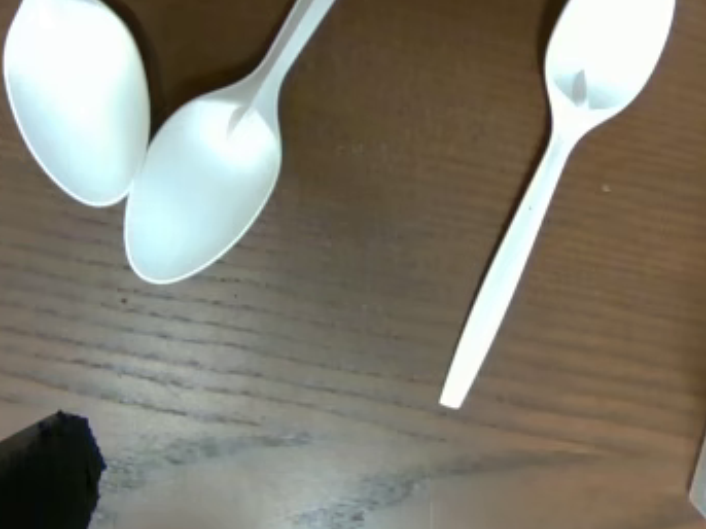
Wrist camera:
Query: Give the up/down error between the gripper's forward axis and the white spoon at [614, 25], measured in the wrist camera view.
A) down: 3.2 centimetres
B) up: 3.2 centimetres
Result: B
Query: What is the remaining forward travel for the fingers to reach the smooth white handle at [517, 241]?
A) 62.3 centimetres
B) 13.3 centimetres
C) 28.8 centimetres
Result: B
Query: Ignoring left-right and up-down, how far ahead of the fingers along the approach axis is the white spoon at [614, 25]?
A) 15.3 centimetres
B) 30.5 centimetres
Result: A
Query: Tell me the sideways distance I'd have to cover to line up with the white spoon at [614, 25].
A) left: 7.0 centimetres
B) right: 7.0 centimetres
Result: B
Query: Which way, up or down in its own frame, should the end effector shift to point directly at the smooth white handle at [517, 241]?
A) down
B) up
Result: A
